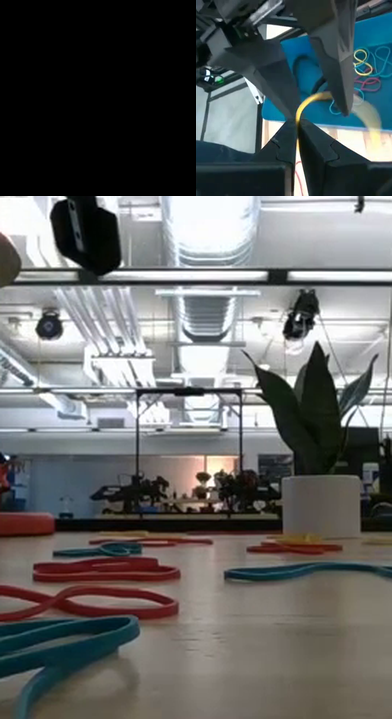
Q: Say the depth of the surface at <283, 91>. No need to be exact. Use a full sentence.
A: The surface at <283, 91> has a depth from the camera of 0.13 metres.
Q: I need the actual distance from the surface at <348, 104> to the surface at <283, 91>, not the on-screen one. No need to be exact. Use a full sentence.
A: The distance from the surface at <348, 104> to the surface at <283, 91> is 0.05 metres.
Q: How much is the distance from the surface at <213, 109> to the surface at <330, 38>? No need to be exact. Use a full sentence.
A: The segment joining the surface at <213, 109> and the surface at <330, 38> has a length of 2.27 metres.
Q: Say which is more distant from the camera: the surface at <307, 139> or the surface at <388, 43>. Use a full sentence.
A: Of the surface at <307, 139> and the surface at <388, 43>, the one farther from the camera is the surface at <388, 43>.
Q: Okay, the surface at <213, 109> versus the surface at <291, 157>: which one's closer to the camera? Use a full sentence.
A: Between the surface at <213, 109> and the surface at <291, 157>, the one more in the foreground is the surface at <291, 157>.
Q: Tell me the distance from the camera to the surface at <330, 38>. No need to be exact. Use a full sentence.
A: In this image, the depth of the surface at <330, 38> is roughly 0.09 metres.
